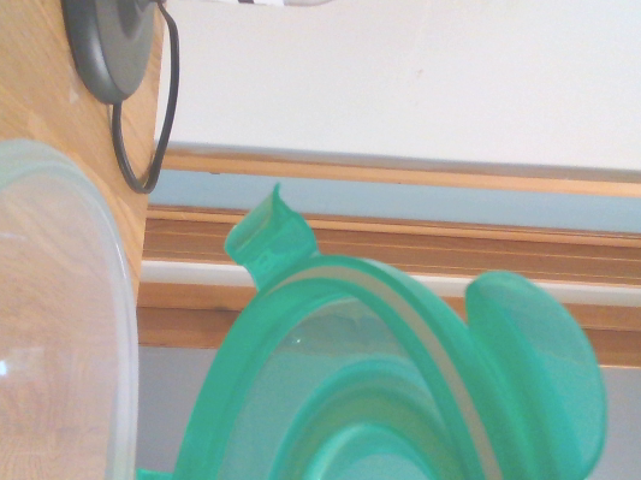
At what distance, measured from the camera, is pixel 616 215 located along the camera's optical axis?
1620 mm

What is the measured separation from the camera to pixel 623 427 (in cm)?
185.7

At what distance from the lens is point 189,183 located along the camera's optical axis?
1658 mm

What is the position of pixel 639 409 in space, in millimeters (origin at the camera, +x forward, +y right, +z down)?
(1872, 813, 433)

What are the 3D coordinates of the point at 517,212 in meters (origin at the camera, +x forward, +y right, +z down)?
(1.650, 0.447, -0.063)

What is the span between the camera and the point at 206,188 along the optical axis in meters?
1.676

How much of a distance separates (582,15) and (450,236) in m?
1.187

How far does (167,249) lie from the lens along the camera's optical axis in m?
1.875

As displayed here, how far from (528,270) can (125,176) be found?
144.1 cm

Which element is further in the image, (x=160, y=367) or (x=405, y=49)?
(x=160, y=367)

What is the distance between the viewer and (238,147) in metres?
0.956

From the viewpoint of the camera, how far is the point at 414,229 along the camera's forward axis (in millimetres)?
1755

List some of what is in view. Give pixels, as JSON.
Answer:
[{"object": "green lid", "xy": [391, 414]}]

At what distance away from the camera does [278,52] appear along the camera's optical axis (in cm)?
72.3

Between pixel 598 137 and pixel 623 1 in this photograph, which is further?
pixel 598 137

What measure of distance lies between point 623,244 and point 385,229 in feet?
1.863

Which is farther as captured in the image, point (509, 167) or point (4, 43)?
point (509, 167)

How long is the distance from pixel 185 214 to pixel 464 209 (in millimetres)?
686
